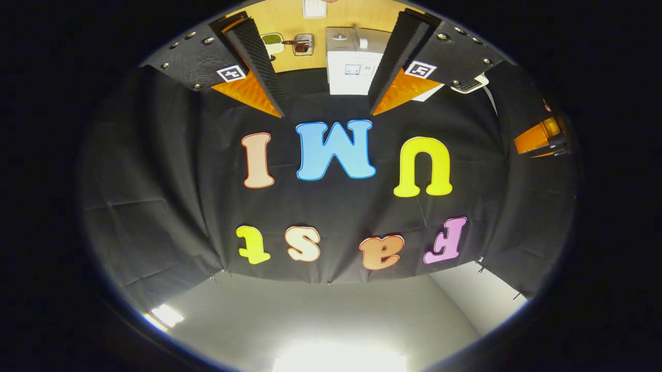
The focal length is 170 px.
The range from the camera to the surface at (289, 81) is 67 centimeters.
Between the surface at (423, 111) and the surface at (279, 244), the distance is 106 centimeters.
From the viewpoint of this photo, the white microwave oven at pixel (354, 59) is 33 centimeters away.
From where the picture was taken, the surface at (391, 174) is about 70 centimeters away.
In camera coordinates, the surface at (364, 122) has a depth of 69 centimeters.
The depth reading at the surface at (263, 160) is 75 centimeters.
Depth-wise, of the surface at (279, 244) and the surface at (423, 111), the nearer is the surface at (423, 111).
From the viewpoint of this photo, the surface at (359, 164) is 71 centimeters away.
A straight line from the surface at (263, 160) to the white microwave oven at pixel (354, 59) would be 63 centimeters long.
